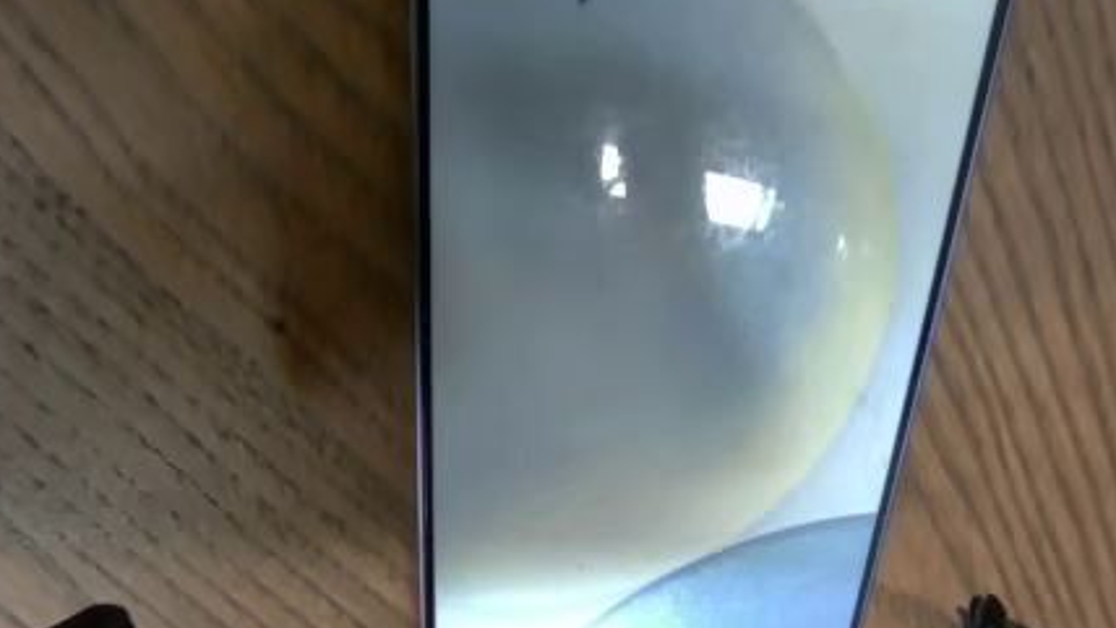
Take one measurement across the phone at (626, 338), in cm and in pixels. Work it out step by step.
Real span ≈ 7.3 cm
Edges: (421, 338), (926, 338)
Span in the image = 926 − 421 = 505 px
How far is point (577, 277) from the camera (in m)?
0.11
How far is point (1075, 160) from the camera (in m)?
0.13
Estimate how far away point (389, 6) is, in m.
0.10
